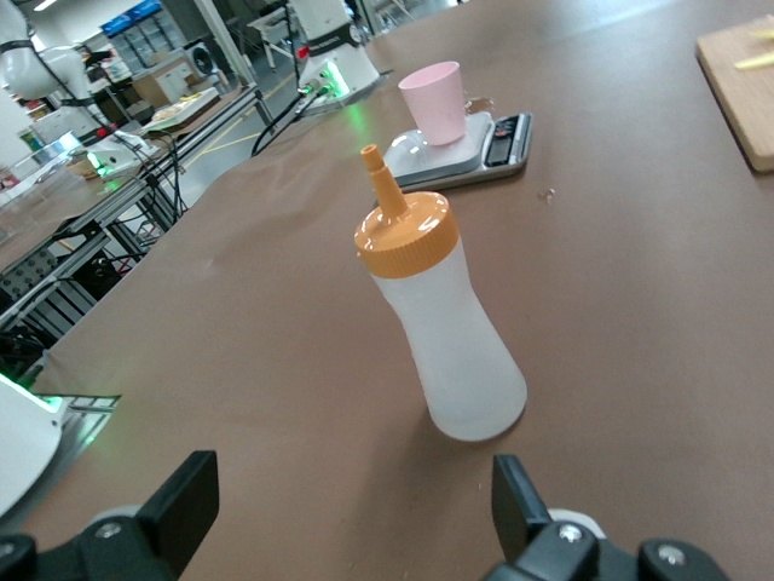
nearer to lens (the scale seen at [492, 150] / the translucent whitish squeeze bottle): the translucent whitish squeeze bottle
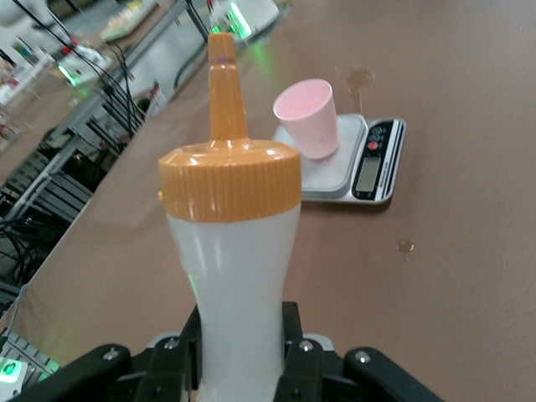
nearer to lens (the translucent whitish squeeze bottle / the cup seen at [304, 108]): the translucent whitish squeeze bottle
